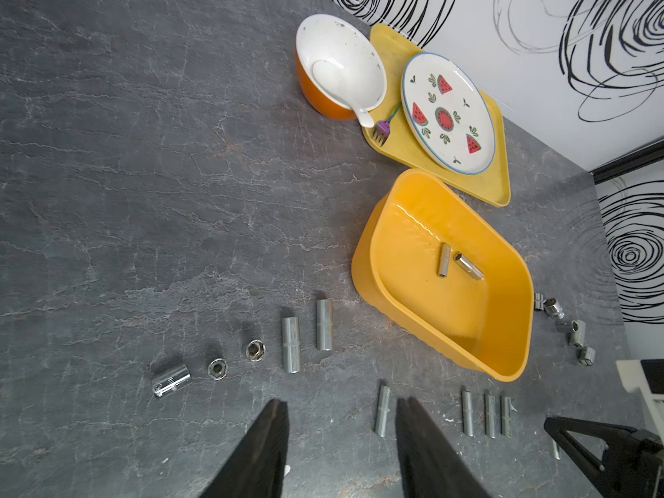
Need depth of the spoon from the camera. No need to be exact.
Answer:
In this image, the depth of the spoon is roughly 36 cm.
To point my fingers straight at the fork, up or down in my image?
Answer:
In the wrist camera image, pointing straight at the fork requires the gripper to move up.
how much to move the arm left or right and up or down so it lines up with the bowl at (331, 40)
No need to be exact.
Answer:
Relative to where the gripper currently aims, the bowl at (331, 40) lies 1 cm to the left and 15 cm up.
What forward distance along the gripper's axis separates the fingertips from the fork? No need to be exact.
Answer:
The axial distance from the jaws to the fork is 36 cm.
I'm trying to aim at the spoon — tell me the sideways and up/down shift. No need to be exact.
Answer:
To line the gripper up with the spoon, it should move 2 cm to the left and 12 cm up.
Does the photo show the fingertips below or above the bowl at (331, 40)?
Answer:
The fingertips appear below the bowl at (331, 40) in the photo.
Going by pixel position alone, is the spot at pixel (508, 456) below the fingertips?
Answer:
Yes.
